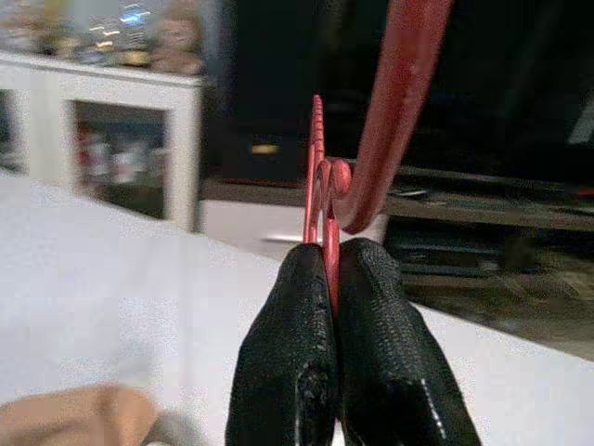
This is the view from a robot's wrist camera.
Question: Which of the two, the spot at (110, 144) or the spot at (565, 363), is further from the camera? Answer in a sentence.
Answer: In this photo, of the spot at (110, 144) and the spot at (565, 363), the more distant one is the spot at (110, 144).

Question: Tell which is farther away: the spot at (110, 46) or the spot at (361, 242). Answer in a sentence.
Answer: Between the spot at (110, 46) and the spot at (361, 242), the one lying at greater depth is the spot at (110, 46).

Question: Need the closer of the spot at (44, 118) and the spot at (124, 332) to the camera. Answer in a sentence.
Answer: Looking at the spot at (44, 118) and the spot at (124, 332), what sits nearer the lens is the spot at (124, 332).

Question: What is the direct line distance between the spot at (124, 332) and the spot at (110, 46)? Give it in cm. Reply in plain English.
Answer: Straight-line distance, the spot at (124, 332) to the spot at (110, 46): 111.4 cm.

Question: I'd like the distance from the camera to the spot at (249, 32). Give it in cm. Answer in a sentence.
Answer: Measured from the camera, the spot at (249, 32) is 91.4 cm away.

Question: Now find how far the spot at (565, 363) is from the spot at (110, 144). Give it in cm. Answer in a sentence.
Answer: The distance separating the spot at (110, 144) and the spot at (565, 363) is roughly 103.8 cm.

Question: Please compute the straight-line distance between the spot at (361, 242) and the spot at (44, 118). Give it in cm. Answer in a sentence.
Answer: The real-world distance between the spot at (361, 242) and the spot at (44, 118) is approximately 107.1 cm.

